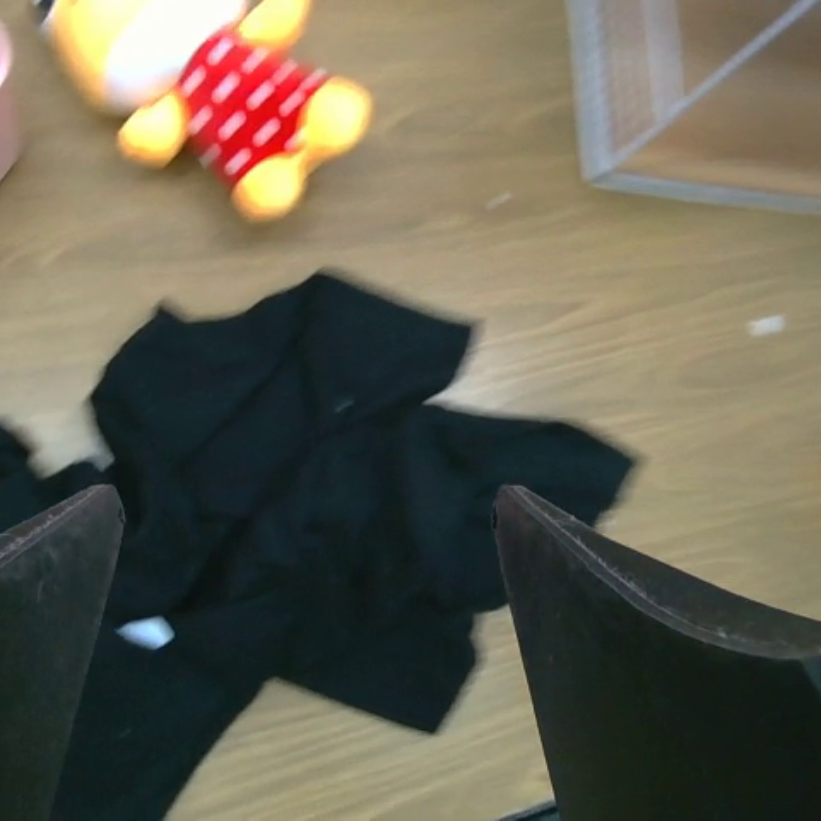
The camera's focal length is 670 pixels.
For someone facing the lens head-on, which arm, left or right, could reach the toy without crossing their body?
right
If the camera turned toward the toy and badly overshot, from which edge of the view would the toy leave, right or left?
right
